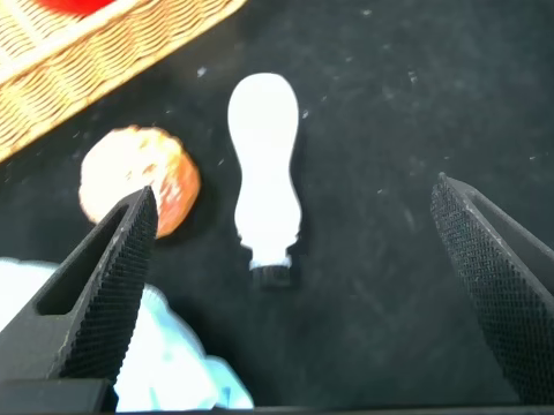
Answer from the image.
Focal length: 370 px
The spot at (356, 102) has a depth from the camera of 0.307 m.
A straight line from the spot at (356, 102) to the spot at (46, 66) would be 0.225 m long.
Judging by eye, the spot at (40, 213) is 0.259 m from the camera.
